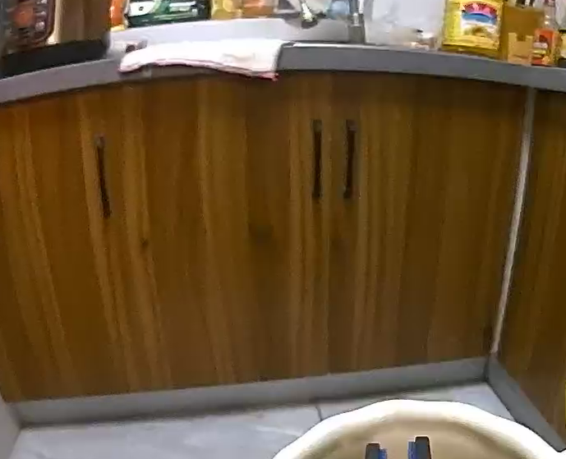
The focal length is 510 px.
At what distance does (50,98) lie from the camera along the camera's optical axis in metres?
0.851

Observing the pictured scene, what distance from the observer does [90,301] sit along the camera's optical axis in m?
0.984

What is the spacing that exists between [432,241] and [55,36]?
89.5 centimetres

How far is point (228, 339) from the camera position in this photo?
1045mm

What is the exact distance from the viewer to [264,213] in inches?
38.05

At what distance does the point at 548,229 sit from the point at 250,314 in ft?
2.032

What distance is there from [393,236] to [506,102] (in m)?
0.363

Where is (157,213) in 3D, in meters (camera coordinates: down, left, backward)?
(-0.037, 0.239, -0.944)

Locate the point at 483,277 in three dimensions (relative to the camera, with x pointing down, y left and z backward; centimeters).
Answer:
(9.9, -44.1, -105.4)

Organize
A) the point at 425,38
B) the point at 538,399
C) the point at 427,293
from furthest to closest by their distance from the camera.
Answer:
the point at 425,38
the point at 427,293
the point at 538,399

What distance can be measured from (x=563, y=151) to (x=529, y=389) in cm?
51.3

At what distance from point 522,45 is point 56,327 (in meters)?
1.332

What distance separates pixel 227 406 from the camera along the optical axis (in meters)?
1.102

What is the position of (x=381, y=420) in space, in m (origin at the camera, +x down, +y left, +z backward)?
(0.052, -0.026, -0.128)

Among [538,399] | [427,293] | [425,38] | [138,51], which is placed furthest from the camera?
[425,38]

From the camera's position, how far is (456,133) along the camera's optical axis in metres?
0.946

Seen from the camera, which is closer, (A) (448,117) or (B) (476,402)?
(A) (448,117)

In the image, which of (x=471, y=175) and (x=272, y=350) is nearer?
(x=471, y=175)

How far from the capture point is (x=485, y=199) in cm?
99.4

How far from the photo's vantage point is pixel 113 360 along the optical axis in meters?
1.033

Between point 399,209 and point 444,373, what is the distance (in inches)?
17.29

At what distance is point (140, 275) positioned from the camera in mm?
979
